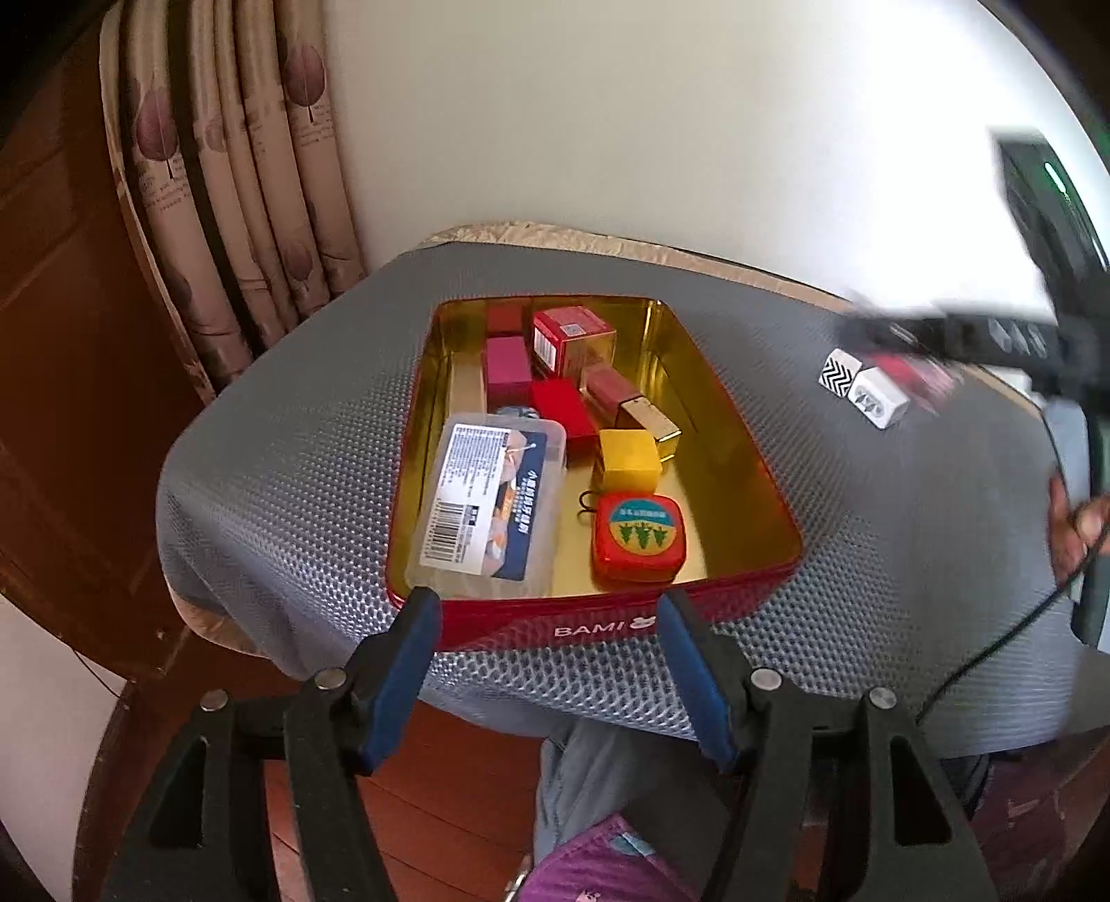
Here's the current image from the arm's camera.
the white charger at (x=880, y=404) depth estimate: 0.272 m
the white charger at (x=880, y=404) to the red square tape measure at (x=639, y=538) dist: 0.260 m
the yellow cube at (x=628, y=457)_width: 0.031 m
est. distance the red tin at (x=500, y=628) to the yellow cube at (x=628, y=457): 0.108 m
